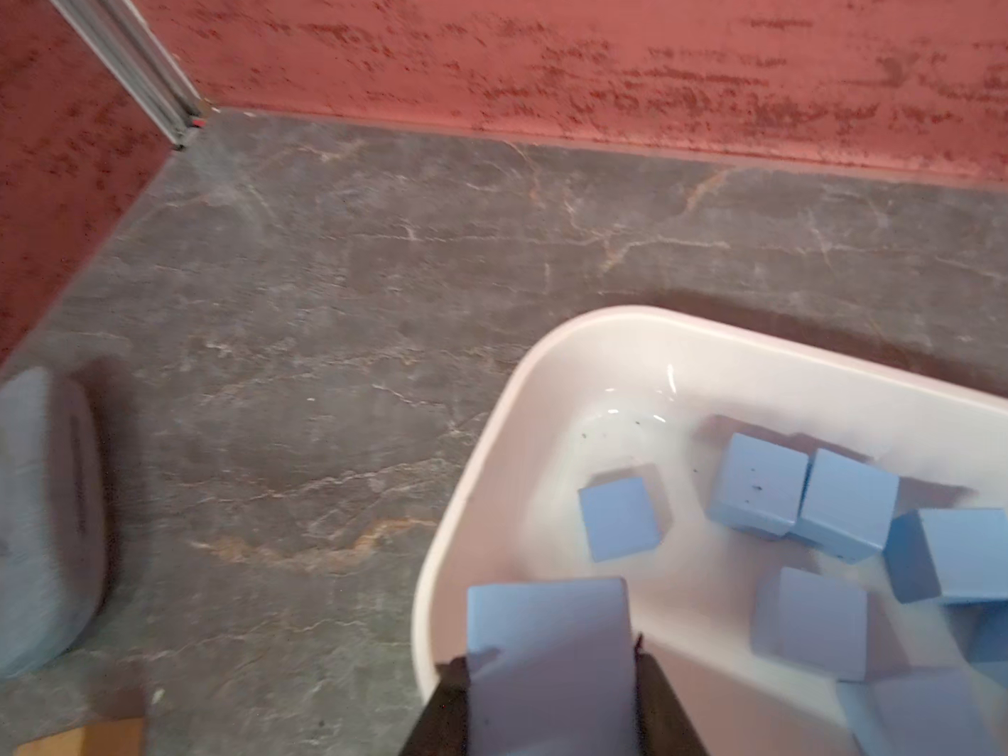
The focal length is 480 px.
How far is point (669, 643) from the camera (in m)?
0.20
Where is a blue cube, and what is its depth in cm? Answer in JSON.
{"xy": [809, 626], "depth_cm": 16.8}
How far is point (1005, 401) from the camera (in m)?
0.16
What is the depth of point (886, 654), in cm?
18.7
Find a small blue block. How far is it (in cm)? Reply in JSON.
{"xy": [956, 558], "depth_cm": 17.0}
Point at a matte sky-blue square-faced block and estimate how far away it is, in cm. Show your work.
Location: (548, 634)
Endpoints: (470, 689), (635, 676)
Size in pixels = sqrt((635 - 470)^2 + (689 - 676)^2) = 166 px
True size: about 2.8 cm
Depth = focal length * true size / size in pixels = 480 * 2.8 / 166 = 8.1 cm
